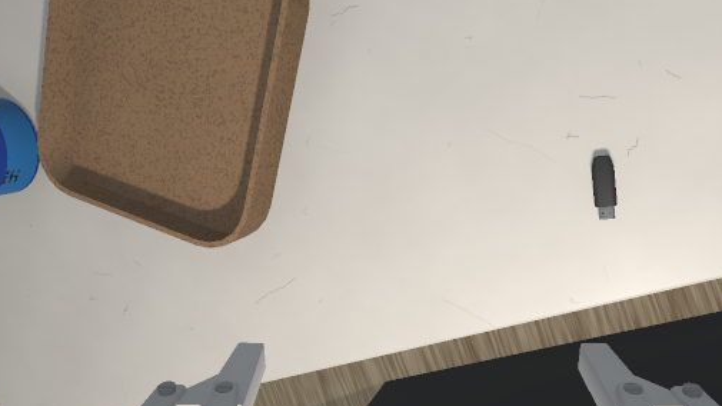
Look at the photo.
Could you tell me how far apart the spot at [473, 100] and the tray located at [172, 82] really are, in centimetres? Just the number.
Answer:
20.6
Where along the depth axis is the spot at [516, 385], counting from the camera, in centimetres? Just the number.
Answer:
99.9
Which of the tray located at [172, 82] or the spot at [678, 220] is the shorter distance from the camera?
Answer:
spot at [678, 220]
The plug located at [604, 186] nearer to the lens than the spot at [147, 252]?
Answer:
Yes
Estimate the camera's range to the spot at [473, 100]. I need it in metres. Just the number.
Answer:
0.354
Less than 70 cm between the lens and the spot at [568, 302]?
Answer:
Yes
